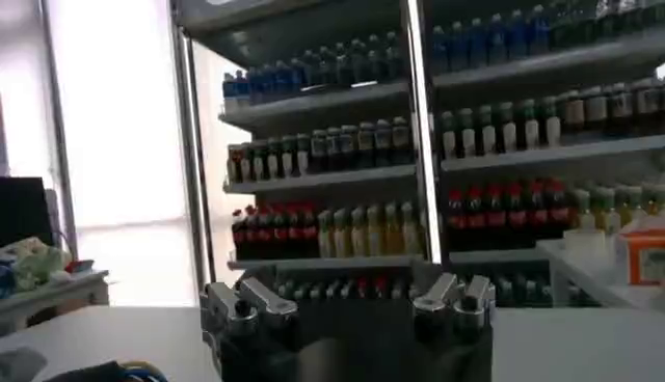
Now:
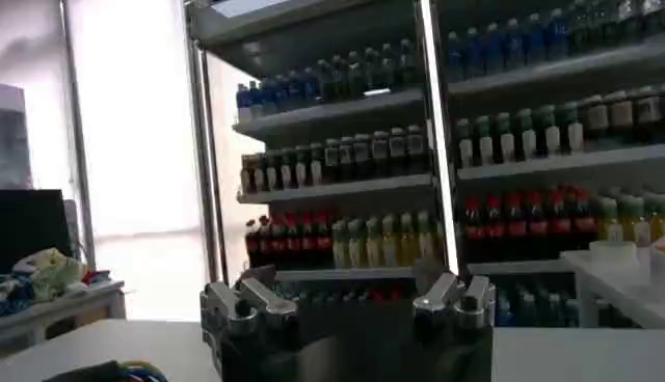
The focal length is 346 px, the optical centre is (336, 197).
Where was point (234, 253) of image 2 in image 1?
[220, 244]
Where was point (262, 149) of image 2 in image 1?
[248, 139]
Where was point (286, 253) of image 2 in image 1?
[272, 243]
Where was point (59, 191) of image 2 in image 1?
[39, 179]
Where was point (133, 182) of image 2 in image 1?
[116, 171]
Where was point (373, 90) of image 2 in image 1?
[360, 83]
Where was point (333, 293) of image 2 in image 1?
[318, 281]
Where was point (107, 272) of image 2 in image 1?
[91, 261]
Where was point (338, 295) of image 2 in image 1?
[323, 283]
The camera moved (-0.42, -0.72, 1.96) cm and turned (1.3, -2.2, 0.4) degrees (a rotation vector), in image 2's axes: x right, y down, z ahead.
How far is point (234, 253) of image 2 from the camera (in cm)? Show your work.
Same point in image 1: (220, 244)
Lens distortion: small
Without the rotation = (220, 244) rotated by (-1.3, 2.2, -0.4) degrees = (235, 252)
Disparity in x = 235 - 234 = 1 px, too small to triangulate
Depth by eye ≈ 240.4 cm
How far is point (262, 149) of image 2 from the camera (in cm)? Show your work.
Same point in image 1: (248, 139)
Lens distortion: small
Without the rotation = (248, 139) rotated by (-1.3, 2.2, -0.4) degrees = (262, 148)
Disparity in y = 148 - 149 = -1 px, too small to triangulate
Depth by eye ≈ 227.6 cm
